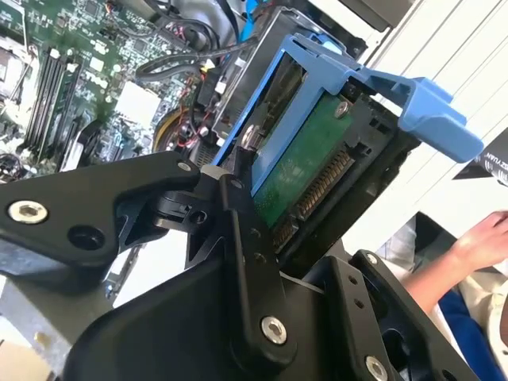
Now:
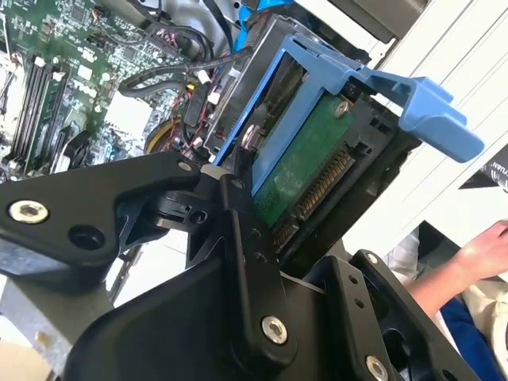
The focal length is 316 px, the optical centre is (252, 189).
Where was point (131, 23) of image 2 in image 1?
[141, 17]
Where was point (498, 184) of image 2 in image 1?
[491, 174]
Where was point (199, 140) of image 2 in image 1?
[205, 129]
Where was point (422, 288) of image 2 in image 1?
[420, 281]
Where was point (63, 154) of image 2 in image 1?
[77, 141]
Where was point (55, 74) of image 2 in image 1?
[69, 65]
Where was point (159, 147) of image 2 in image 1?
[167, 135]
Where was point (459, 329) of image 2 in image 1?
[456, 322]
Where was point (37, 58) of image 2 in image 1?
[53, 50]
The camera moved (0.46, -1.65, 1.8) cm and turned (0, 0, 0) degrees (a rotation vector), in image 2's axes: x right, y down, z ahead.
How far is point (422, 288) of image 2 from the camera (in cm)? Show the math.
In image 1: (420, 281)
Lens distortion: small
Without the rotation = (420, 281) rotated by (0, 0, 0) degrees = (420, 281)
Disparity in y = 281 - 288 = -7 px, too small to triangulate
Depth by eye ≈ 71.6 cm
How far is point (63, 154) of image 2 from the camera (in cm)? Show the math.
In image 1: (77, 141)
Lens distortion: small
Without the rotation = (77, 141) rotated by (0, 0, 0) degrees = (77, 141)
Disparity in x = 77 - 63 = 14 px
Pixels from centre = 77 - 252 = -175 px
Depth = (focal length × move right - pixels from centre × move ahead) / disparity = (316 × 0.46 - (-175) × 1.8) / 14 = (145.36 - (-315)) / 14 = 460.36 / 14 = 32.9 cm
